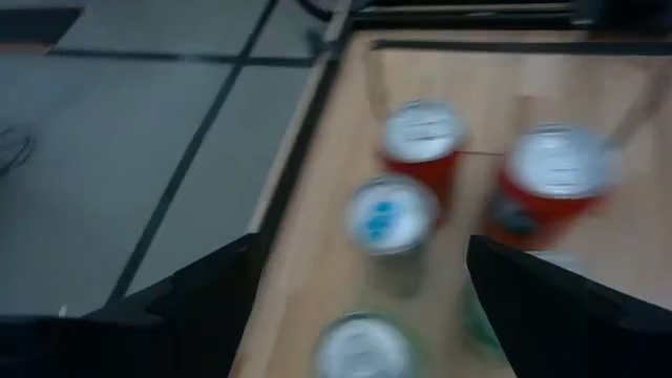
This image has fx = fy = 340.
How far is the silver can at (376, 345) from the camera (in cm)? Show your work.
Real span ≈ 4.9 cm
Opposite edges: (317, 345), (411, 345)
Apparent span = 411 − 317 = 94 px
Distance from the camera = focal length × real span ÷ apparent span = 340 × 4.9 ÷ 94 = 17.7 cm
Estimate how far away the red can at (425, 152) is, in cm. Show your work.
Real span ≈ 4.9 cm
Opposite edges: (384, 143), (457, 160)
Apparent span = √((457 − 384)² + (160 − 143)²) = 75 px
Distance from the camera = focal length × real span ÷ apparent span = 340 × 4.9 ÷ 75 = 22.2 cm
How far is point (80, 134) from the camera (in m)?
1.776
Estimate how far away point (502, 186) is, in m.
0.229
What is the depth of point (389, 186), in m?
0.201
